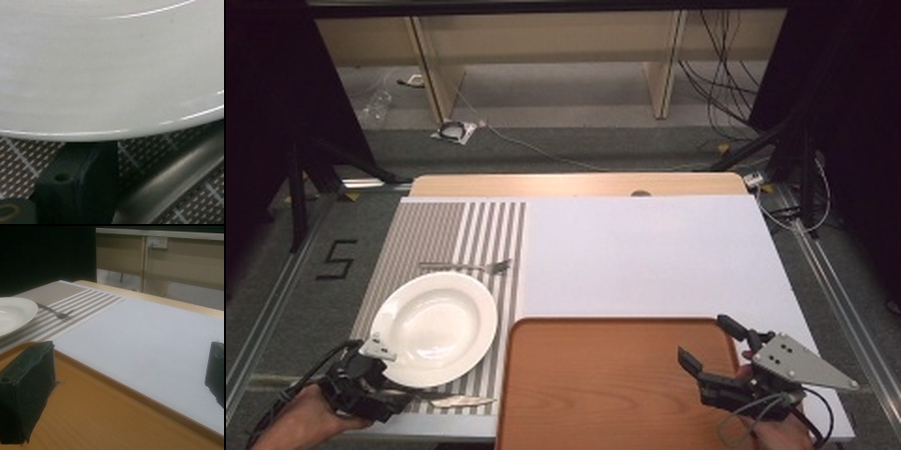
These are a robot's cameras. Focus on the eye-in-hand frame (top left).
Prompt: What distance is the white plate at (126, 21) from the camera at?
Response: I'd say 3.5 inches.

Prompt: Find the depth of the surface at (47, 50).
Response: About 3.5 inches from the camera.

Prompt: Does the gap between the lens and the surface at (87, 189) exceed 6 inches? (yes/no)
Response: no

Prompt: Is the surface at (211, 110) at less than 2 inches from the camera? (yes/no)
Response: no

Prompt: What's the range from the camera to the surface at (176, 49)?
Response: It's about 3.2 inches away.

Prompt: Kindly provide the distance between the white plate at (126, 21) and the surface at (211, 63).
Response: Best guess: 1.0 inches.

Prompt: Find the distance between the surface at (211, 110) and the surface at (47, 50).
Response: Around 1.6 inches.

Prompt: distance the surface at (87, 189) and the surface at (176, 49)
Response: Roughly 1.5 inches.

